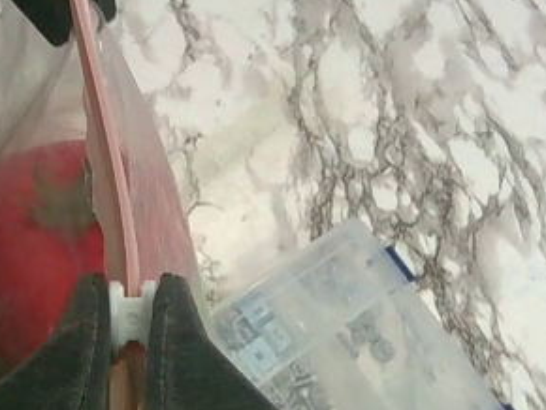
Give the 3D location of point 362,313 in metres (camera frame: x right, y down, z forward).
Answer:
(0.053, 0.065, 0.459)

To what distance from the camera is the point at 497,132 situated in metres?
0.642

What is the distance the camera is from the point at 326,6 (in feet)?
2.035

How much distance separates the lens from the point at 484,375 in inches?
20.67

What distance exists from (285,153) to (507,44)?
28.5 centimetres

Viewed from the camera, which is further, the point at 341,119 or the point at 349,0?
the point at 349,0

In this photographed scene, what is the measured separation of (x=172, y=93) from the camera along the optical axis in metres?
0.513

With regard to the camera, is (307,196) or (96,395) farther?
(307,196)

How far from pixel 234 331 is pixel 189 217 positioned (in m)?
0.082

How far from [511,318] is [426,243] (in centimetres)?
8.1

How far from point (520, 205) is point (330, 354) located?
0.235m

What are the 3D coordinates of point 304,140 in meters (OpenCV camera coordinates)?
(0.021, -0.047, 0.547)

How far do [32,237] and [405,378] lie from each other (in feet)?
1.159

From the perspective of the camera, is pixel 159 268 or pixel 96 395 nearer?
pixel 96 395

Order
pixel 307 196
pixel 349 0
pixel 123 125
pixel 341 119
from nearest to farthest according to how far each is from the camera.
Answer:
pixel 123 125
pixel 307 196
pixel 341 119
pixel 349 0

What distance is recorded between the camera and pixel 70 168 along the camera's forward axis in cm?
18.8

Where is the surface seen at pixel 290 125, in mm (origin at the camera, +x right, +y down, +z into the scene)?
(12, -59, 548)

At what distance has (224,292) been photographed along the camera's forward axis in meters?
0.464

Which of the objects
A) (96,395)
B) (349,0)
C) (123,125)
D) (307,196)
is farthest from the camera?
(349,0)

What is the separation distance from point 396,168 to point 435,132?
0.195 feet

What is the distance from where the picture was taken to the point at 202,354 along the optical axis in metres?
0.101

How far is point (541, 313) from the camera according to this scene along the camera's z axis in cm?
57.4

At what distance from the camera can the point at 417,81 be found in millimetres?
627
